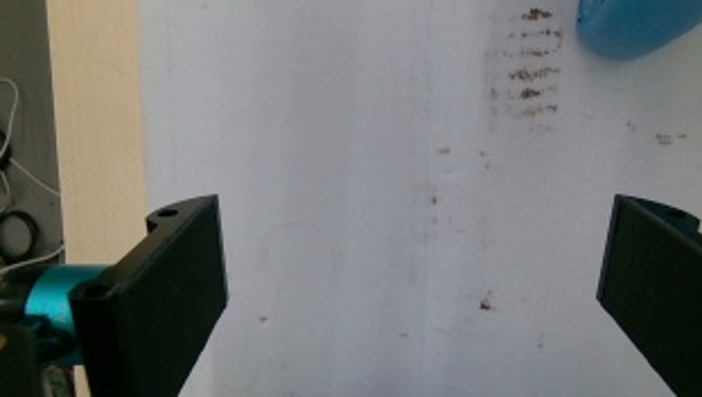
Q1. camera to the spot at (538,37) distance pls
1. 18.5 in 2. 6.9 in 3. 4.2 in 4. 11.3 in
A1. 4

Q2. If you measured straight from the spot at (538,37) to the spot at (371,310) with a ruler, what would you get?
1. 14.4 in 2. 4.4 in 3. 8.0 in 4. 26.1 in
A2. 3

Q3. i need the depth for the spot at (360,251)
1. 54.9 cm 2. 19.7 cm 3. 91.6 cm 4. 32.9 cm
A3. 4

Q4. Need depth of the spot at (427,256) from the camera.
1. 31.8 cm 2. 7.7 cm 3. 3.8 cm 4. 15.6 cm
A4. 1

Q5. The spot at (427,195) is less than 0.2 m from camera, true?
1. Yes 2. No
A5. 2

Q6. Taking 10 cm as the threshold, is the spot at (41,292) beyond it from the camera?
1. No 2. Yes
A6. 1

